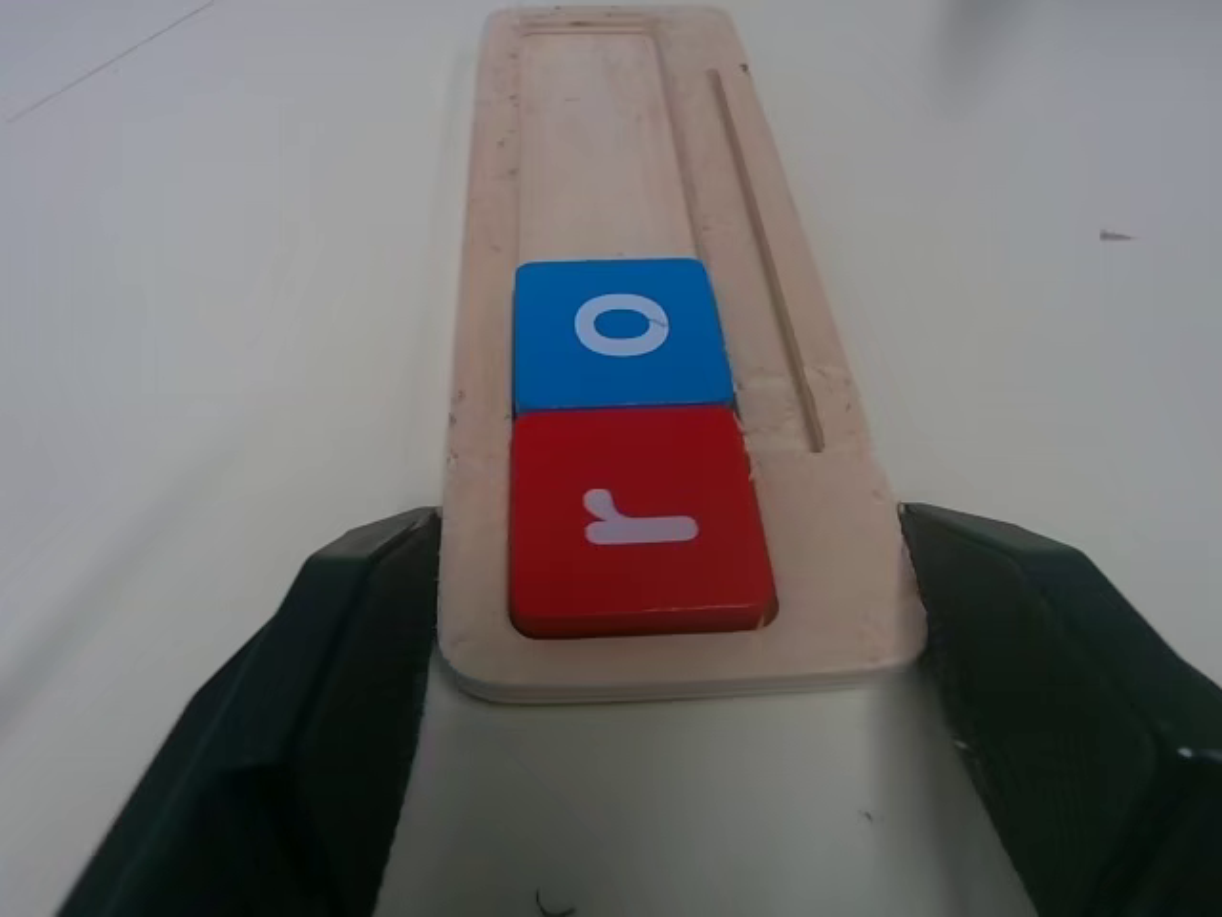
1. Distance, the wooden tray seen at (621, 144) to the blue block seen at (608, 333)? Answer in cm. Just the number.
6.2
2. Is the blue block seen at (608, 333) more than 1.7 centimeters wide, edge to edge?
Yes.
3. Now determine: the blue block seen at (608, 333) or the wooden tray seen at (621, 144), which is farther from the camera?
wooden tray
